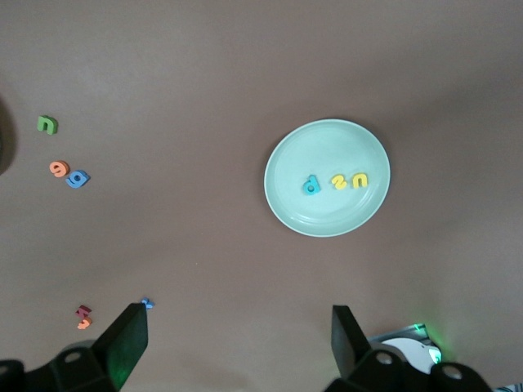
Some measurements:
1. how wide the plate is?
approximately 19.8 cm
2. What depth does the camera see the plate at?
approximately 49.8 cm
